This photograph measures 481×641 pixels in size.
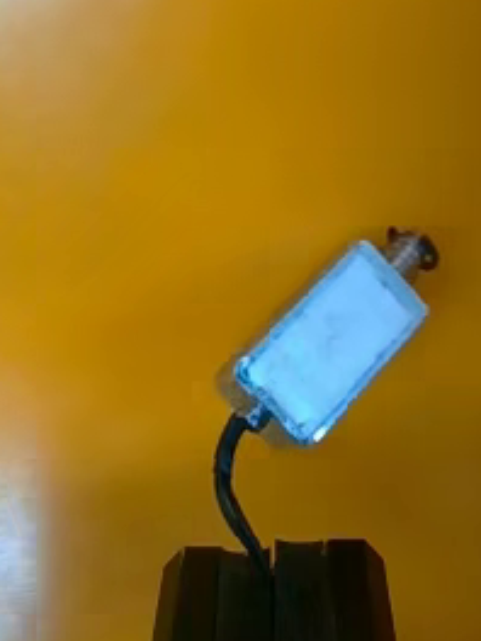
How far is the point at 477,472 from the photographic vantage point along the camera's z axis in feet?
0.429

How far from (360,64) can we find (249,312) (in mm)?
33

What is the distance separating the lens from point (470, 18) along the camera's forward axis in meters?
0.108

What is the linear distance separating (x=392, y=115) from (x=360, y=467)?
1.83 inches

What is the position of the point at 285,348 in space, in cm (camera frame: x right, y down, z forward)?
(0.5, 0.3, 11.7)

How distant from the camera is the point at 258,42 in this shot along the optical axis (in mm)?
108

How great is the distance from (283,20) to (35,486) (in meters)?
0.066

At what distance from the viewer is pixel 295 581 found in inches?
4.04

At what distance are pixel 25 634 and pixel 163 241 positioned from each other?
0.184 feet

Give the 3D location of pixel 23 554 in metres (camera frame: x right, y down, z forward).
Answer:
(-0.028, 0.029, 0.131)

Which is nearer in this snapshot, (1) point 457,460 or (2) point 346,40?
(2) point 346,40

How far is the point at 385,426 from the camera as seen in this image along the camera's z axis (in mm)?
127

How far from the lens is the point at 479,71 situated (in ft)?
0.363

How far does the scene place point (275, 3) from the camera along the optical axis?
4.19 inches

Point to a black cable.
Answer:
[227,474]

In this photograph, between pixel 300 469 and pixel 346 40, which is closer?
pixel 346 40

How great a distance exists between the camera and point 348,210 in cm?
11.6
